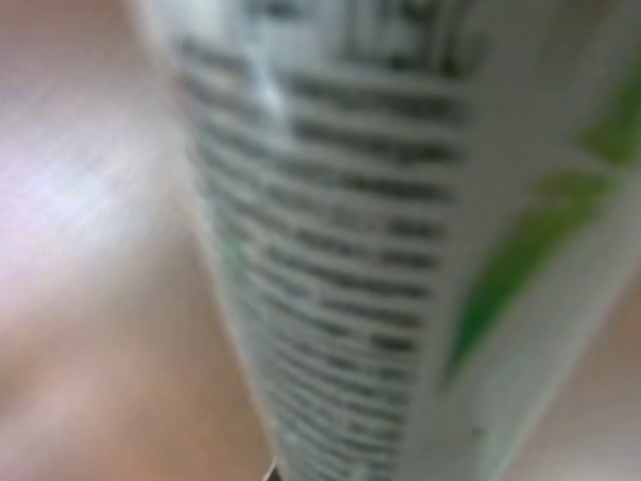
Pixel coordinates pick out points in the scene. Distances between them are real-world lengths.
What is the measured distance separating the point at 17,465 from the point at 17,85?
22.1cm

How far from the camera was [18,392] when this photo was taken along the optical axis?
0.30m

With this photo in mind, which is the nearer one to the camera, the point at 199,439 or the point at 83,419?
the point at 199,439

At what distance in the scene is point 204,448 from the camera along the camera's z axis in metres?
0.25

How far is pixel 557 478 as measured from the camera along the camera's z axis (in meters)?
0.17

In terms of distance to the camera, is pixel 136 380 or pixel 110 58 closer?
pixel 110 58

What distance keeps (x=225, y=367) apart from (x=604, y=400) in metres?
0.16

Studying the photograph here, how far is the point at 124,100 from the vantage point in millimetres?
235

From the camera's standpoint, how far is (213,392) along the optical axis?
239 millimetres

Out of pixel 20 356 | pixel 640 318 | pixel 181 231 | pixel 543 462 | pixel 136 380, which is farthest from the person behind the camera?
pixel 20 356

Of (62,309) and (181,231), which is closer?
(181,231)

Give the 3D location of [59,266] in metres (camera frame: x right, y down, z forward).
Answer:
(-0.134, 0.013, 0.268)

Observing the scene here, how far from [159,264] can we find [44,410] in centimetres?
12.6

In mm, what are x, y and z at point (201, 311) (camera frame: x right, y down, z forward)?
(-54, 33, 234)

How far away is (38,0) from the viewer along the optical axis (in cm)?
24.8

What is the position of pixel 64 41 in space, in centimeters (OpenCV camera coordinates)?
(-12.1, -9.5, 24.5)

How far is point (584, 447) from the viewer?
16.9cm

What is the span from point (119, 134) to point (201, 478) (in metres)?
0.17

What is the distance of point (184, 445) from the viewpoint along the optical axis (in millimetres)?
251

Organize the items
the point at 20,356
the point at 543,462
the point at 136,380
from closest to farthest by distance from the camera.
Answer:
the point at 543,462 → the point at 136,380 → the point at 20,356

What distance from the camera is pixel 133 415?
0.26m

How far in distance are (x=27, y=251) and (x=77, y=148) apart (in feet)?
0.22

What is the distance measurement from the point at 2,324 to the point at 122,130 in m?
0.14
